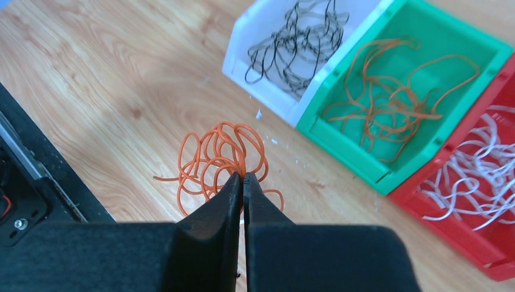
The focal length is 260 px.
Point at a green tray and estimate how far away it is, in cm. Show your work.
Position in the image: (412, 18)
Edge pixels: (344, 164), (455, 19)
Size in pixels = sqrt((455 - 344)^2 + (164 - 19)^2) = 183 px
True size: about 18.3 cm
Depth = focal length * true size / size in pixels = 260 * 18.3 / 183 = 26.0 cm
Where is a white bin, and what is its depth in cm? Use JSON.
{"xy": [262, 20], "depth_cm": 31.1}
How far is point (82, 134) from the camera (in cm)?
37.0
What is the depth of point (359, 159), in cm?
27.5
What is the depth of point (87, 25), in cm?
42.0
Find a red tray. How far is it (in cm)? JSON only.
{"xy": [485, 246], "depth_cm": 23.7}
